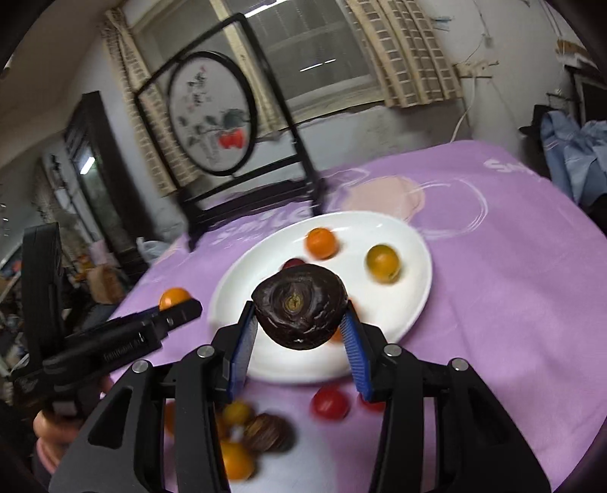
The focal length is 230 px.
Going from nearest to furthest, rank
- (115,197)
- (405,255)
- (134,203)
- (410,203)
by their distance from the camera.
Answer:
(405,255)
(410,203)
(115,197)
(134,203)

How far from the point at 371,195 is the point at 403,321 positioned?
0.270m

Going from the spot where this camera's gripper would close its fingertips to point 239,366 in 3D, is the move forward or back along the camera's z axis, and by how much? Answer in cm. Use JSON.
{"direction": "back", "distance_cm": 5.3}

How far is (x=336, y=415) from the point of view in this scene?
0.447 ft

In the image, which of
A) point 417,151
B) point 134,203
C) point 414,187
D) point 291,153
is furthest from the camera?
point 134,203

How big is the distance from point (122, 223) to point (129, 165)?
1.368 ft

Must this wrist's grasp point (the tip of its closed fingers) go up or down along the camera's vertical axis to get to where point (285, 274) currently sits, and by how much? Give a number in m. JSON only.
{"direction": "up", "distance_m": 0.023}

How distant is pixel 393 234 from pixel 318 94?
945 mm

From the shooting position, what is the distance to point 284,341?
10.8 centimetres

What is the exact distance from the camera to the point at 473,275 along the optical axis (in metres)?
0.189

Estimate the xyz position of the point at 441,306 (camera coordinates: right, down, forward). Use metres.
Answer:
(0.132, 0.055, 0.186)

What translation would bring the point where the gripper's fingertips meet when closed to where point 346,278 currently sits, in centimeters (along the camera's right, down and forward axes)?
(5.3, 0.0, 13.8)

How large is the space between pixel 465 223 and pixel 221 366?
12.11 inches

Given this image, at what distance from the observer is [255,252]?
346mm

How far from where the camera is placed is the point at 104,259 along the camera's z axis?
141.1 centimetres

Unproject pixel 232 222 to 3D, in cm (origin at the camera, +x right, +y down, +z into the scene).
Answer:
(-17.3, -6.3, 57.1)

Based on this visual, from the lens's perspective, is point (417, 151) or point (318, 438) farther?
point (417, 151)

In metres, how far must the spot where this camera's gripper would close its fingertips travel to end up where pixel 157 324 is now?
0.103

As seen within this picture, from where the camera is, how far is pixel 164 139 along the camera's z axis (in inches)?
39.21

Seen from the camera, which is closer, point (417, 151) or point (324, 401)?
point (324, 401)

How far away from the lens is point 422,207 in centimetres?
31.3

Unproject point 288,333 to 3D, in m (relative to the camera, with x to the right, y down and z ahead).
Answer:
(-0.006, 0.041, 0.106)

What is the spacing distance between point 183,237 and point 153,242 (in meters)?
0.699

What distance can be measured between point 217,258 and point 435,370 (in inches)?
16.85

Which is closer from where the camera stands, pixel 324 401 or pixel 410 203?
pixel 324 401

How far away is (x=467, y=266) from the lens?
7.89 inches

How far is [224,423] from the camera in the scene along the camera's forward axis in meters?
0.153
